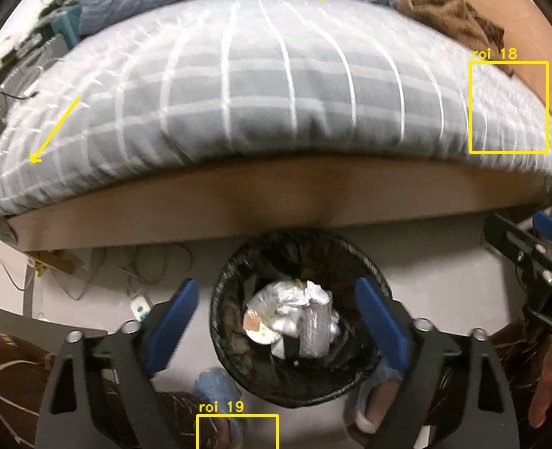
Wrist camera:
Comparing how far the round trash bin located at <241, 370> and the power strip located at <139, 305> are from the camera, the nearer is the round trash bin.
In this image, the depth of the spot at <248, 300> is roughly 16.6 in.
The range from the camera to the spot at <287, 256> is 15.3 in.
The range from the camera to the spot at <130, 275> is 22.7 in.
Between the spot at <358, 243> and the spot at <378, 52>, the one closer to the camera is the spot at <378, 52>.
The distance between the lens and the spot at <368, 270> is 13.5 in.
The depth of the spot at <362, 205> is 12.4 in.
